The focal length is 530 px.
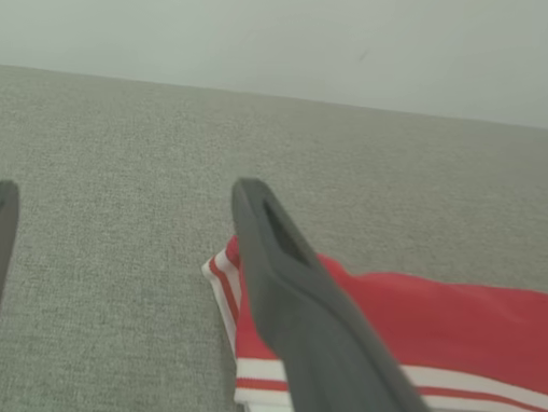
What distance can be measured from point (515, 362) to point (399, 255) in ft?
0.280

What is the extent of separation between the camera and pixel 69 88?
0.390 m

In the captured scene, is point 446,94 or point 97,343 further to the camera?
point 446,94

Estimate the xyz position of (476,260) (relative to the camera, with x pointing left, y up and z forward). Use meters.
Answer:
(-0.104, -0.028, 0.318)

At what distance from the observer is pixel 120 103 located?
0.381 m

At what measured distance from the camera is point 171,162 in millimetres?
323

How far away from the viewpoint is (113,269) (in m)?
0.238

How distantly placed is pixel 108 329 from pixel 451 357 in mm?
132

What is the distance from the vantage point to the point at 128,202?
27.9 centimetres

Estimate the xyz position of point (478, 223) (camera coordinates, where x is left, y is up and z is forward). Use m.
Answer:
(-0.116, -0.010, 0.350)

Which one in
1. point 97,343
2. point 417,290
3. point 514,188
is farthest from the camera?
point 514,188

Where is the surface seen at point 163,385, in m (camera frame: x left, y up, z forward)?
(0.042, -0.070, 0.202)

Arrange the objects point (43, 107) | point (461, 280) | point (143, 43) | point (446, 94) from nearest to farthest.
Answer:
point (461, 280)
point (43, 107)
point (143, 43)
point (446, 94)

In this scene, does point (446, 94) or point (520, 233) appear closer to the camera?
point (520, 233)

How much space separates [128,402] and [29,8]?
0.497m

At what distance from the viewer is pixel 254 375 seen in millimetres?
199

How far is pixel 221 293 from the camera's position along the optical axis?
24.4cm

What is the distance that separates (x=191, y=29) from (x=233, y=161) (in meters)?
0.309

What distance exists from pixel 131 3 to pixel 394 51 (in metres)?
0.307

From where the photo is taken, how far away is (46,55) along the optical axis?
56.2 centimetres

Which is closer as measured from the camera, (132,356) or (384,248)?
(132,356)

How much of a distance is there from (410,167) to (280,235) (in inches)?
12.23

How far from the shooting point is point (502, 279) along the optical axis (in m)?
0.309
